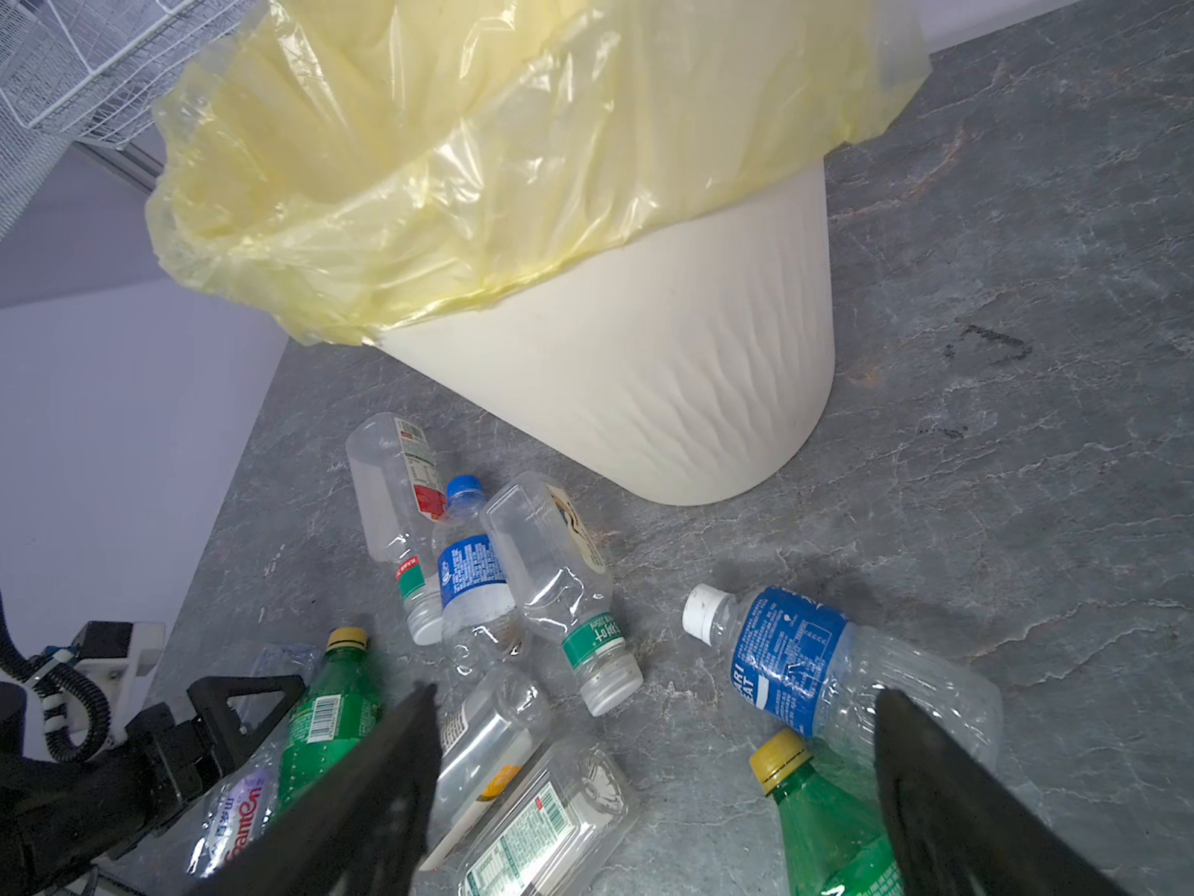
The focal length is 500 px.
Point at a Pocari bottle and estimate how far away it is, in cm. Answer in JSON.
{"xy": [813, 664], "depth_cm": 25.5}
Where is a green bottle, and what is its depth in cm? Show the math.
Position in the image: (833, 832)
Endpoints: (783, 831), (867, 805)
Size in pixels = √((867 - 783)² + (831 - 805)²) = 88 px
True size ≈ 4.3 cm
Distance = focal length · true size / size in pixels = 500 · 4.3 / 88 = 24.4 cm
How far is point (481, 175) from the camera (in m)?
0.119
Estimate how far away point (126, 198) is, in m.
0.661
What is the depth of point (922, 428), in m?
0.337
